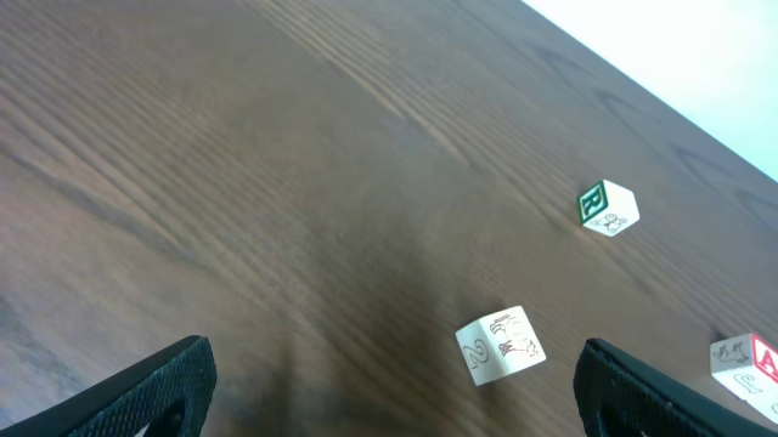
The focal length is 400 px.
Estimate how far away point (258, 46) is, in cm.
28.7
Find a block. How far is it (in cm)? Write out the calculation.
Location: (609, 213)
Edges: (584, 225), (631, 191)
Size in pixels = √((631 − 584)² + (225 − 191)²) = 58 px
Actual size ≈ 4.6 cm
Distance from the camera = focal length × actual size ÷ size in pixels = 400 × 4.6 ÷ 58 = 31.7 cm
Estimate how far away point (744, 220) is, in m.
0.429
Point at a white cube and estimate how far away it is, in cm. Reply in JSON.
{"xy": [744, 358], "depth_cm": 27.3}
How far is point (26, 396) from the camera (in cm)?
14.5
